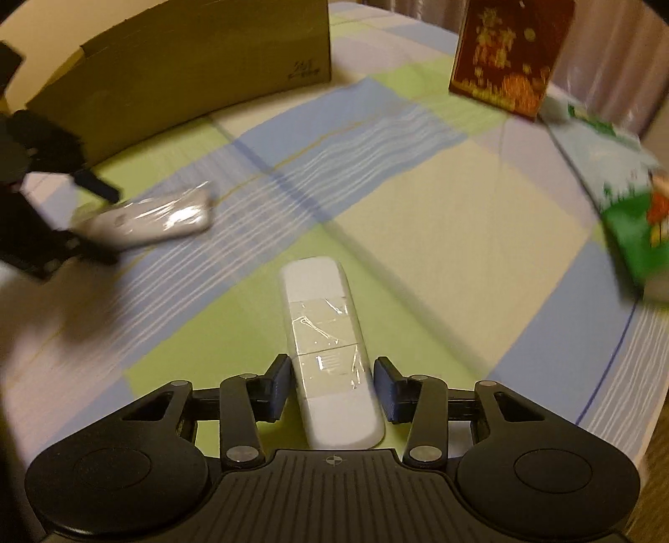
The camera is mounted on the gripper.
What's the camera's distance to the dark red box near (510, 54)?
It's about 0.211 meters away.

How much distance separates the camera from point (355, 229)?
About 0.211 meters from the camera.

How much distance separates the camera from point (240, 134)?
Looks like 0.266 meters.

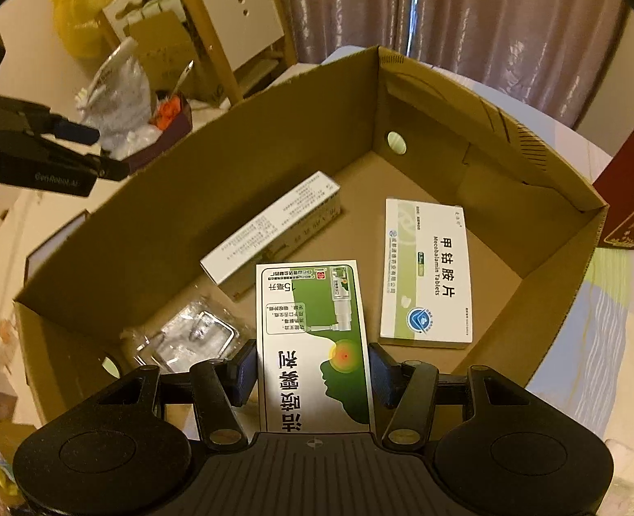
What's the camera's distance to the long white carton near (274, 234)?
It's about 0.230 meters away.

How much distance separates the camera from the open cardboard box near (274, 128)?
About 0.204 meters from the camera.

How much distance separates the camera from the white tablet box near (428, 275)?
Looks like 0.221 meters.

